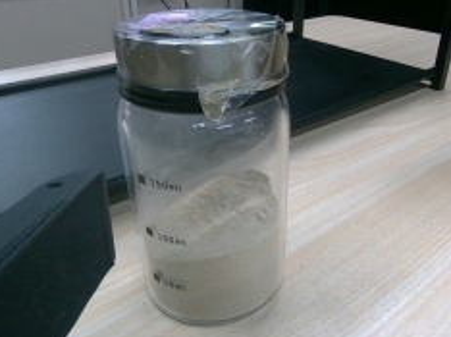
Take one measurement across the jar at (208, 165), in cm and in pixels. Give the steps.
Physical span ≈ 5.5 cm
Edges: (125, 168), (285, 164)
Span in pixels = sqrt((285 - 125)^2 + (168 - 164)^2) = 160 px
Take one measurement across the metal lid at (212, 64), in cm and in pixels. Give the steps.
Physical span ≈ 5.1 cm
Edges: (118, 64), (286, 64)
Span in pixels = 286 - 118 = 168 px
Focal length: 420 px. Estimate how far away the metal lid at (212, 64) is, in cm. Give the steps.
Distance = focal length * physical span / span in pixels = 420 * 5.1 / 168 = 12.8 cm
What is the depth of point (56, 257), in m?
0.070
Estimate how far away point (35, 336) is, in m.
0.064
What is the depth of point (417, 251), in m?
0.200
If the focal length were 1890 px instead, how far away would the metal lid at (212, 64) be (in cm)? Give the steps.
Distance = focal length * physical span / span in pixels = 1890 * 5.1 / 168 = 57.4 cm
